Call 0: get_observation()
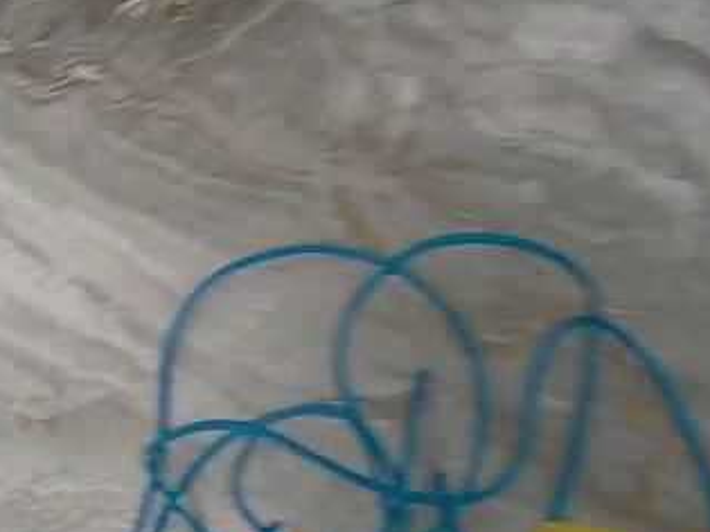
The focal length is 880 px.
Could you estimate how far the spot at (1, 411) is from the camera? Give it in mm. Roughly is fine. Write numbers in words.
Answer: Two hundred five millimetres.
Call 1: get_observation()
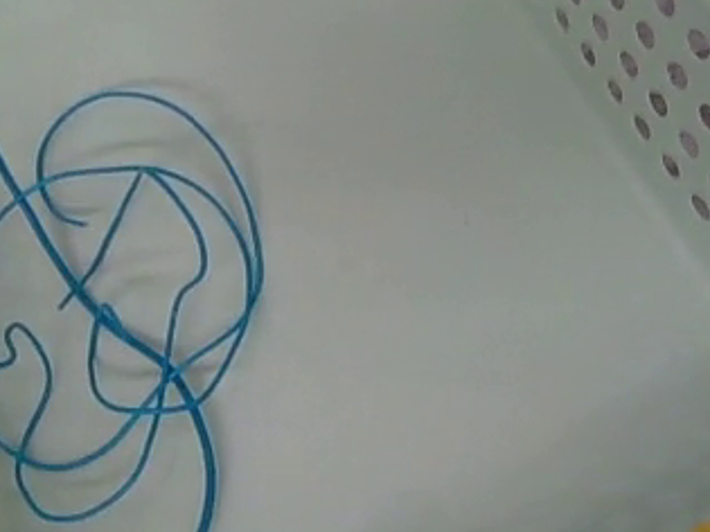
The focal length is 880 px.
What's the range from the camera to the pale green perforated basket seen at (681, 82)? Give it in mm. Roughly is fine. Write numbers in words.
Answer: Two hundred fifty-five millimetres.
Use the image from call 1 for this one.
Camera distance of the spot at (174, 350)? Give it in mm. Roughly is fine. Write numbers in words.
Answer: Two hundred eighty-four millimetres.
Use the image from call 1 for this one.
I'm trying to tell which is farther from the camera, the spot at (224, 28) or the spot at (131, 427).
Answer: The spot at (224, 28).
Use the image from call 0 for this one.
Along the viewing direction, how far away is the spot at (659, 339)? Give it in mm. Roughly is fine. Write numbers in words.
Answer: One hundred eighty-one millimetres.
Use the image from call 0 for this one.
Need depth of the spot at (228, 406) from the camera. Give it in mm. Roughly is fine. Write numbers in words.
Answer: One hundred ninety-four millimetres.
